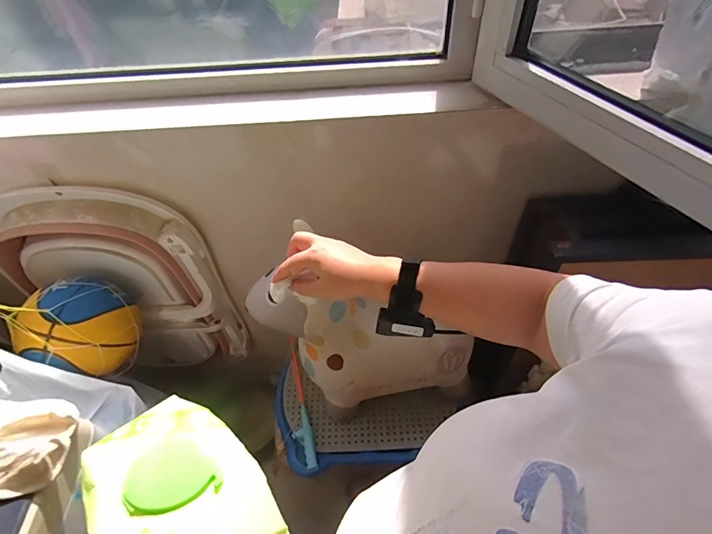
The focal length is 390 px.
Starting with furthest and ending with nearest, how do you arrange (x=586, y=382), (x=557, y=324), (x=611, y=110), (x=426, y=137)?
(x=426, y=137) > (x=611, y=110) > (x=557, y=324) > (x=586, y=382)

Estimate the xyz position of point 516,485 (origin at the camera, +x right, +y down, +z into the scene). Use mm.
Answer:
(93, 126, 227)

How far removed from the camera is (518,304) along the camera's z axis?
400 mm

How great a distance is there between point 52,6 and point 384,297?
1.020 metres

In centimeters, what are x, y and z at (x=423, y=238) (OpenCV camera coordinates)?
(18.5, -7.7, 108.0)

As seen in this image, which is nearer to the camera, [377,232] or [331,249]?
[331,249]

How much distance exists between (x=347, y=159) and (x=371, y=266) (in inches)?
22.71

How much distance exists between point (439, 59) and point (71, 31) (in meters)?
0.846

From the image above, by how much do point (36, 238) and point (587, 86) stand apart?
1062 mm

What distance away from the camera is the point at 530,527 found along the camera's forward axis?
0.205m

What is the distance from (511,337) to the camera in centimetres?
42.0

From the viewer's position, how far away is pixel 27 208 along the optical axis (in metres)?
0.798

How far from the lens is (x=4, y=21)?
36.26 inches

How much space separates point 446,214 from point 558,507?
33.30 inches

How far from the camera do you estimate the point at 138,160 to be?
1.116m

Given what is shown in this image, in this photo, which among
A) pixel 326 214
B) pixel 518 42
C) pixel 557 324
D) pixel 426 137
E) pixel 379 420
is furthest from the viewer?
pixel 326 214

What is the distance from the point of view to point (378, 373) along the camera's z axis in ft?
2.824

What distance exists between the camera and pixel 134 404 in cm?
82.2

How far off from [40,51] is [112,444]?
104.7 cm

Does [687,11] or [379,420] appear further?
[379,420]

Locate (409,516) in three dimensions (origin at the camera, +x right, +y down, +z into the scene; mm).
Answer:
(36, 169, 266)

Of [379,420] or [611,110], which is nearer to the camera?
[611,110]

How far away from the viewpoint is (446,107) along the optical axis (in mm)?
734
